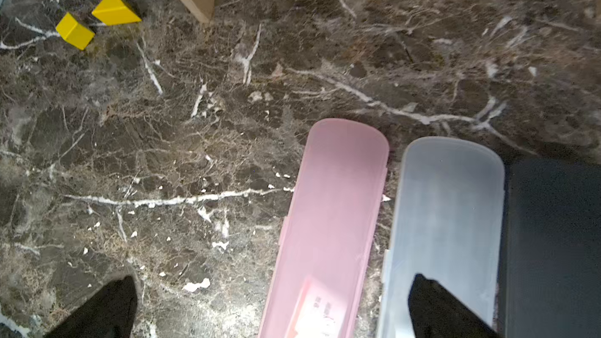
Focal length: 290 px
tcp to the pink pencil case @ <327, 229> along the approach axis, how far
12.4 centimeters
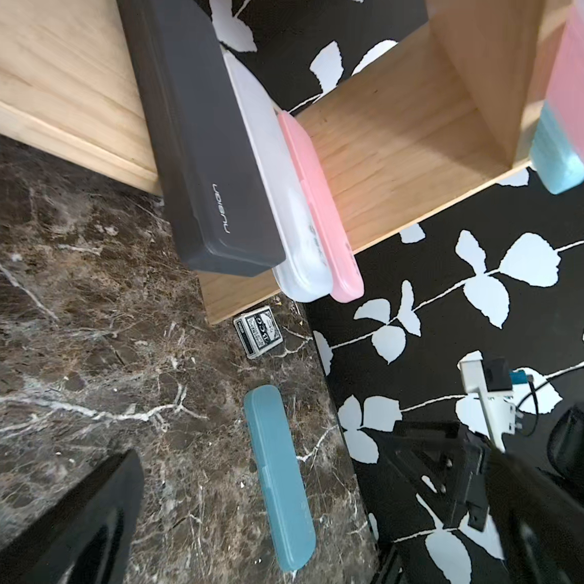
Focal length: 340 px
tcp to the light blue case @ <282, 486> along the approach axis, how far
23.3 centimeters
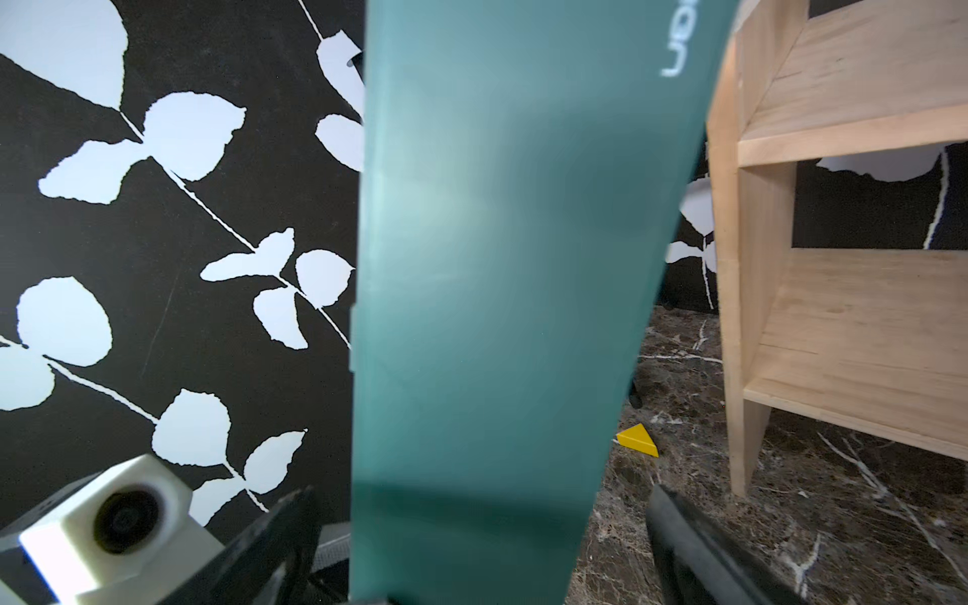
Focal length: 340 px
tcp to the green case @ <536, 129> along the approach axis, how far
0.8 centimeters
